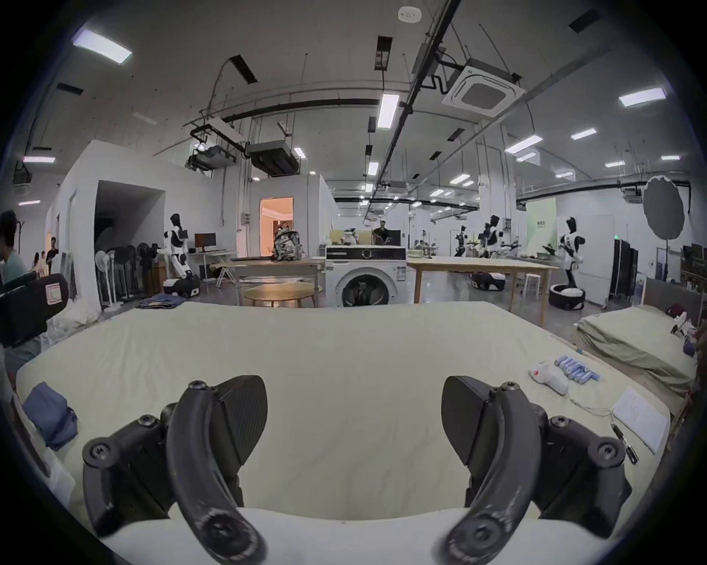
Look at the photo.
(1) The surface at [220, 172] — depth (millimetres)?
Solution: I'd say 4977 millimetres.
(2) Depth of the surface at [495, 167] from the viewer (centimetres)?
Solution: Somewhere near 495.5 centimetres.
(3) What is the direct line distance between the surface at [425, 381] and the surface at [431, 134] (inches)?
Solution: Just about 338.3 inches.
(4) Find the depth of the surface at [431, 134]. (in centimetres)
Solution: Roughly 618.9 centimetres from the viewpoint.
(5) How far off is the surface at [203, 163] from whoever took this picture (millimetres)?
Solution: Maybe 4228 millimetres.
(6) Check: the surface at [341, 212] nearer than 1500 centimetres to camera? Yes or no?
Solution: yes
